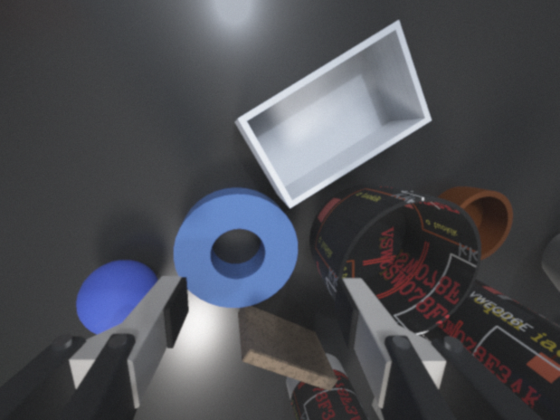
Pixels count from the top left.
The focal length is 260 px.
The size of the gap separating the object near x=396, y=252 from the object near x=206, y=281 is 1.1cm.
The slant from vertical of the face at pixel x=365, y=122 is 90 deg.
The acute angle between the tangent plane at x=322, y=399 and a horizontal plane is 90 deg.
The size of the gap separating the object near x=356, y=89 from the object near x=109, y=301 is 8.5cm.
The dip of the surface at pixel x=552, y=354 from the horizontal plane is 90 deg.
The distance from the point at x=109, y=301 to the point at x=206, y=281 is 4.8cm.
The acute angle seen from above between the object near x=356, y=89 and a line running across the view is 30 deg.
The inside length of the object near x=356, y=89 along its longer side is 8.2cm.
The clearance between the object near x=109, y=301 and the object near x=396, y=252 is 9.3cm.
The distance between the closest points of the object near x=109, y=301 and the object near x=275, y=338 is 5.3cm.
